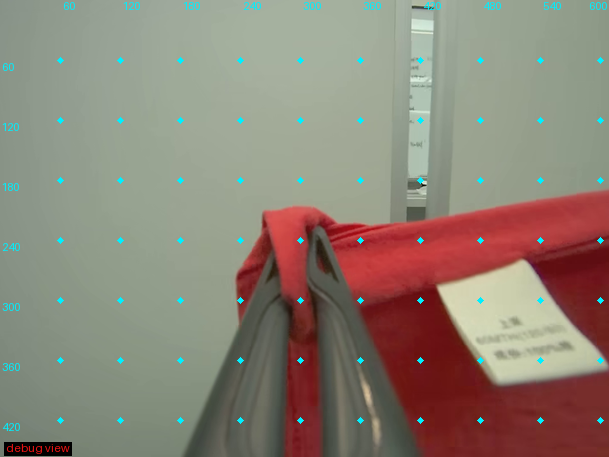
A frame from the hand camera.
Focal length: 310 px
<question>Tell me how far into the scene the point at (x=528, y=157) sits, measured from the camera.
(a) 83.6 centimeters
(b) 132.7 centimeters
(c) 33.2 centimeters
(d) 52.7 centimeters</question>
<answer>(d) 52.7 centimeters</answer>
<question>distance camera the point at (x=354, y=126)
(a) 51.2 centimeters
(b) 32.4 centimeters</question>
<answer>(a) 51.2 centimeters</answer>
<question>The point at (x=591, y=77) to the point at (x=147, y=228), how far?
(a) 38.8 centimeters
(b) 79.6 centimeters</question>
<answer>(b) 79.6 centimeters</answer>
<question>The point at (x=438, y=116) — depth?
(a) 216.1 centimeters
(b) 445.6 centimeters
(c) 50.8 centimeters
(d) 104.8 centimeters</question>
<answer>(c) 50.8 centimeters</answer>
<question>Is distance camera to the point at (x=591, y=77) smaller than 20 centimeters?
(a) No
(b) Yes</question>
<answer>(a) No</answer>
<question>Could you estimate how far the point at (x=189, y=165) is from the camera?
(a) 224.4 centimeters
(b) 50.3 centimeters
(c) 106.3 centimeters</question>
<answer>(b) 50.3 centimeters</answer>
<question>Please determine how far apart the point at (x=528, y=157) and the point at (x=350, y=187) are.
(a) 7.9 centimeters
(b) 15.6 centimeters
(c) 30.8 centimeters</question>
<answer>(c) 30.8 centimeters</answer>
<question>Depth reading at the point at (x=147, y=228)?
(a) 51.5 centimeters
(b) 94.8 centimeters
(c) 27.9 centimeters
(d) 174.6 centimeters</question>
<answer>(a) 51.5 centimeters</answer>
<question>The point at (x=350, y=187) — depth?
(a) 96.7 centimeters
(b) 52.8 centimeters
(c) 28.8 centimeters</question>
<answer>(b) 52.8 centimeters</answer>
